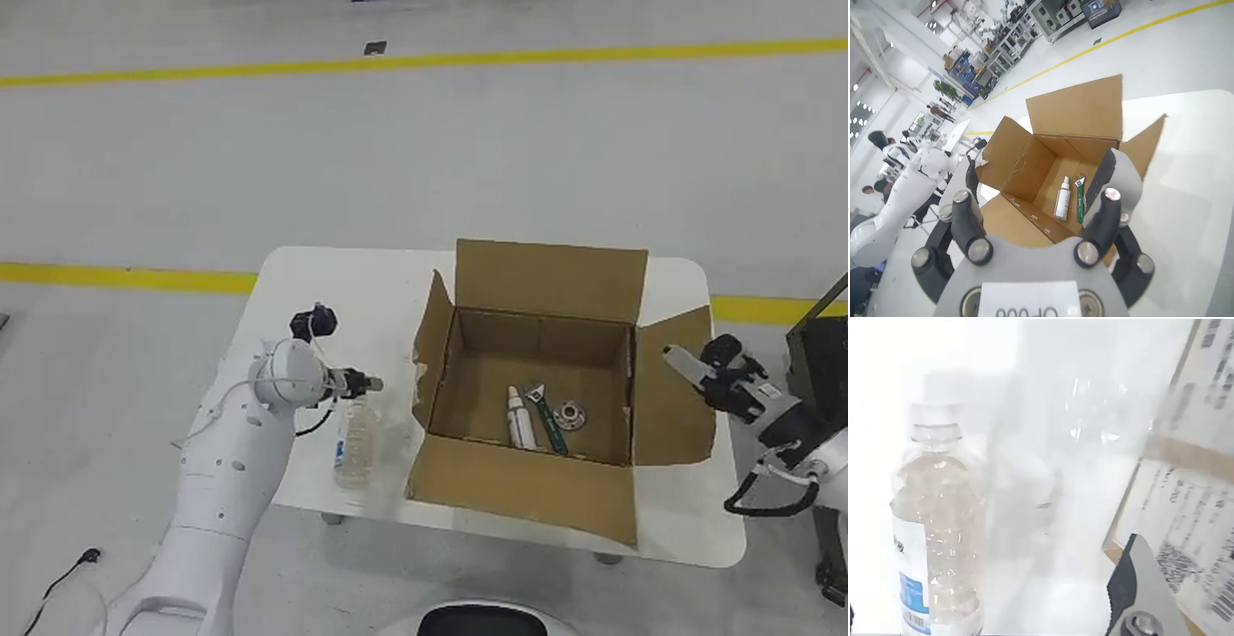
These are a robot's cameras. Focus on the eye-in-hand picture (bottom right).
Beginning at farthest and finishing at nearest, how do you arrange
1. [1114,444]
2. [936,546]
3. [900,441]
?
1. [1114,444]
2. [900,441]
3. [936,546]

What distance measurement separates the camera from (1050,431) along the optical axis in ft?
0.823

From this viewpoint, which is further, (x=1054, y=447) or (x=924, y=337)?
(x=1054, y=447)

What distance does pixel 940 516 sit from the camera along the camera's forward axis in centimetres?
16.9

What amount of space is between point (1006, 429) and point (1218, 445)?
0.137 metres

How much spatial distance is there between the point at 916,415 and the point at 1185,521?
0.646 feet

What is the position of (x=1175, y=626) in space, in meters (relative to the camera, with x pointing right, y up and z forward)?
(0.041, -0.045, 0.097)

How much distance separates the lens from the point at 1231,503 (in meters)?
0.199

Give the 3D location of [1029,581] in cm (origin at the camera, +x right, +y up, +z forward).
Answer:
(-1.1, -9.9, 29.1)

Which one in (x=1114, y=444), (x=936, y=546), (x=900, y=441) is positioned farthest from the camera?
(x=1114, y=444)

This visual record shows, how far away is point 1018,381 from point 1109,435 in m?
0.086

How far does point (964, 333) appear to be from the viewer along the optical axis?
0.689 feet

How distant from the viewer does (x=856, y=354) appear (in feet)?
0.624

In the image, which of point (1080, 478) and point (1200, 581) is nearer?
point (1200, 581)

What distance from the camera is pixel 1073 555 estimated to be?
0.296 metres

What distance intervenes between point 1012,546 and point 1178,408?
0.164 m

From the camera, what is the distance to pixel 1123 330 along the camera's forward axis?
0.246 metres

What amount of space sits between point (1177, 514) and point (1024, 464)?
113 mm

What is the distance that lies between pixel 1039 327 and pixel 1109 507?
0.512 ft

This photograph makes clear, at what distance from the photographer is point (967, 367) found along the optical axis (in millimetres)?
217

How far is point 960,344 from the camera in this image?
0.211m

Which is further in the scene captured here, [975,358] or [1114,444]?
[1114,444]

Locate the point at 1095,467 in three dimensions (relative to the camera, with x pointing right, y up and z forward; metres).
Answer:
(0.043, 0.007, 0.274)
